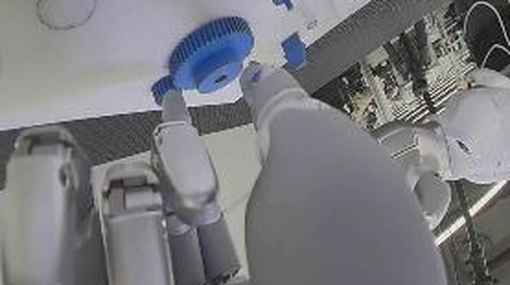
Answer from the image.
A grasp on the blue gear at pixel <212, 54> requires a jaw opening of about 0.057 m.
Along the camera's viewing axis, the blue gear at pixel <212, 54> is 0.158 m out.
